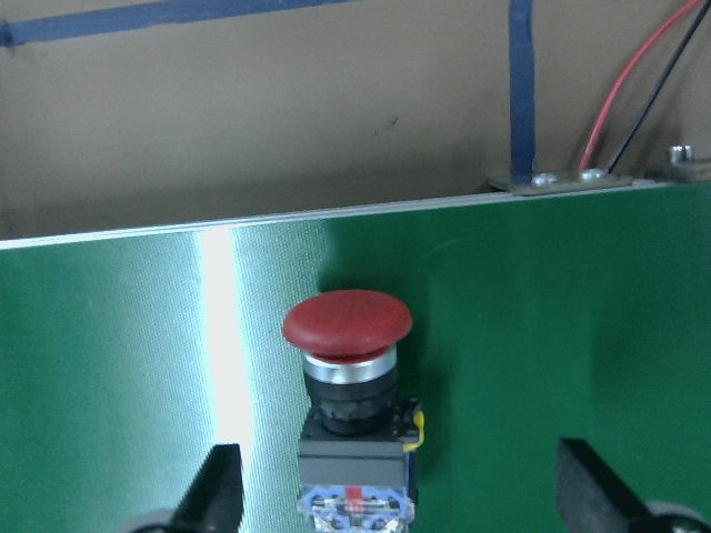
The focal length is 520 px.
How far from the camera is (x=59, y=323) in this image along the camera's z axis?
195mm

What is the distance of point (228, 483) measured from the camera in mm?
131

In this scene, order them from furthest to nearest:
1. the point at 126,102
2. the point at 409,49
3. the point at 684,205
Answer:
the point at 126,102, the point at 409,49, the point at 684,205

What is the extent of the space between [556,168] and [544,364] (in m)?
0.095

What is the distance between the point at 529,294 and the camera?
0.553 feet

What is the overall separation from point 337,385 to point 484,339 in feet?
0.177

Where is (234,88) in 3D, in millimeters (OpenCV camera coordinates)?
(-56, -81, 235)

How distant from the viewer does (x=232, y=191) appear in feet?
0.805

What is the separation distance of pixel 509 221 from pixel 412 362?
0.058m

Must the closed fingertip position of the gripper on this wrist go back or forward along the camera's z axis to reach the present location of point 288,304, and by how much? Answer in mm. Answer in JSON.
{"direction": "forward", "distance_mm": 21}

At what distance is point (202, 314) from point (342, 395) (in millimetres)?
64

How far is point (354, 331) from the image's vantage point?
0.150 m

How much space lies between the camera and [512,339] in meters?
0.172

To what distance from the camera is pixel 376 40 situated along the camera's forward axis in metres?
0.223

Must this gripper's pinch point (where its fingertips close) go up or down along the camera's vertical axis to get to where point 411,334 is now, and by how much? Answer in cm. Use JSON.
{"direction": "up", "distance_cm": 3.4}

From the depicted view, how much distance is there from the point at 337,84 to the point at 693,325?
166mm

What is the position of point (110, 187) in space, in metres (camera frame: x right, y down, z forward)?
(-0.121, -0.039, 0.253)

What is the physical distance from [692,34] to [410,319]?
0.168 m

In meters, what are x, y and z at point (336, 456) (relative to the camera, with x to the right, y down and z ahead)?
(-0.007, 0.058, 0.156)

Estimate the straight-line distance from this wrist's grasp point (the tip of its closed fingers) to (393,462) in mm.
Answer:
7

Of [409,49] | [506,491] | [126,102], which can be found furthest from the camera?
[126,102]

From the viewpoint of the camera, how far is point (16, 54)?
245 mm

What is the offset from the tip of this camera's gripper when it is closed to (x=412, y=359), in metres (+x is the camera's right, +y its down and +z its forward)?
(0.007, -0.026, 0.018)

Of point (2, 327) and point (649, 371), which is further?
point (2, 327)

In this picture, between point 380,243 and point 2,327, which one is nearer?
point 380,243

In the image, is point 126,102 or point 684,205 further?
point 126,102

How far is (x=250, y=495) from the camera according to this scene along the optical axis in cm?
19.7
